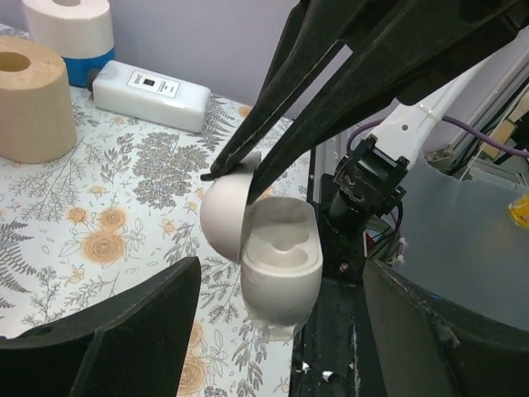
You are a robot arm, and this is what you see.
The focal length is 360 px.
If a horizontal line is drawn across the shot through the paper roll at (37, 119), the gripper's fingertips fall below it.
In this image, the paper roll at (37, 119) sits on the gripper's left.
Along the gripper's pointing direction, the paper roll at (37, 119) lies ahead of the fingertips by 26.8 centimetres.
